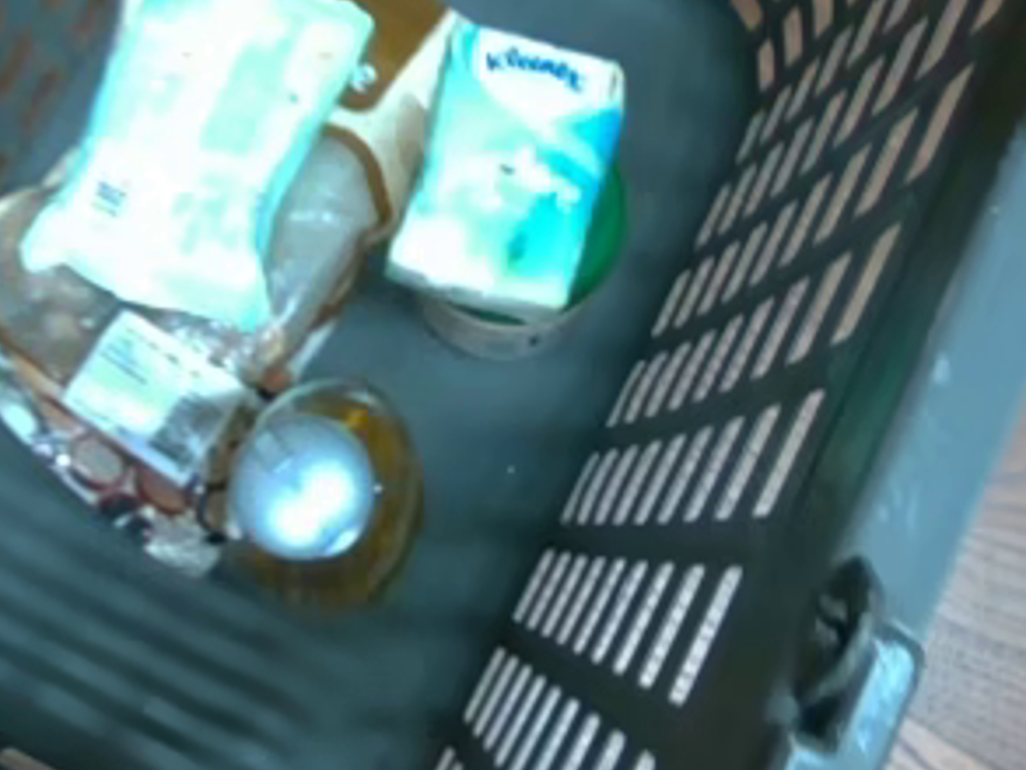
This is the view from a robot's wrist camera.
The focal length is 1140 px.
Q: Between the brown snack bag and the Kleenex tissue pack, what's closest to the camera?
A: the Kleenex tissue pack
Q: How long is the Kleenex tissue pack at its longest point in cm?
A: 7.8 centimetres
Q: I'm curious how wide the Kleenex tissue pack is. In cm, please.
A: 5.0 centimetres
